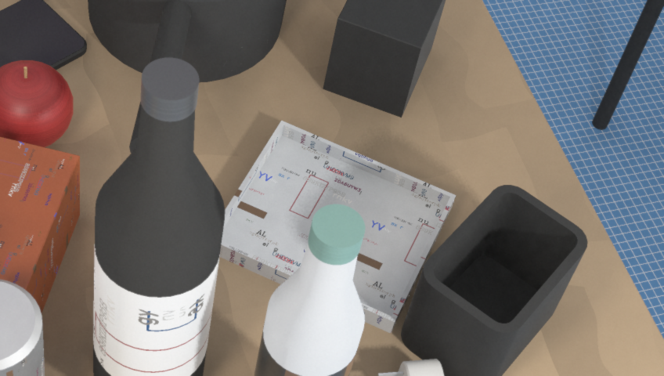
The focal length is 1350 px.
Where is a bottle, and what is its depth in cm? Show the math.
Pixel: (317, 303)
Endpoints: (278, 286), (360, 302)
Apparent span = √((360 - 278)² + (302 - 286)²) = 84 px
Real span ≈ 5.0 cm
Distance from the camera = focal length · real span / apparent span = 1350 · 5.0 / 84 = 80.4 cm
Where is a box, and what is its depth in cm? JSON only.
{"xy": [381, 50], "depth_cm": 106.9}
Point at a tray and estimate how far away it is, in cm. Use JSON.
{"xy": [320, 180], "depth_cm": 106.3}
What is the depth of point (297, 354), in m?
0.81
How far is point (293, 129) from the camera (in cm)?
107.4
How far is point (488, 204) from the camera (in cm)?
96.8
